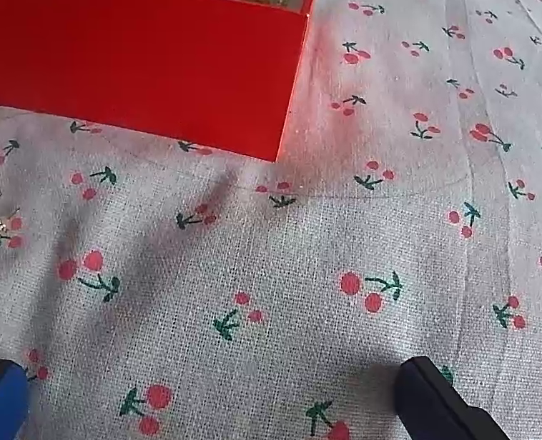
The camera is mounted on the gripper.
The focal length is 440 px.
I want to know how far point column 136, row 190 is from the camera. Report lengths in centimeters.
About 12.7 cm.
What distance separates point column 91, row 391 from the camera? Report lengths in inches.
About 3.8 in.
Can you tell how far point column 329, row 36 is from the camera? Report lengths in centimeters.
About 18.2 cm.
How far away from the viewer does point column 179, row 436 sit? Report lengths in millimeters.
About 92 mm.
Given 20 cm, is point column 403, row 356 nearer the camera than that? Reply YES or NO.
YES.
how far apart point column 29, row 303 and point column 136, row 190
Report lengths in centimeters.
About 4.6 cm.
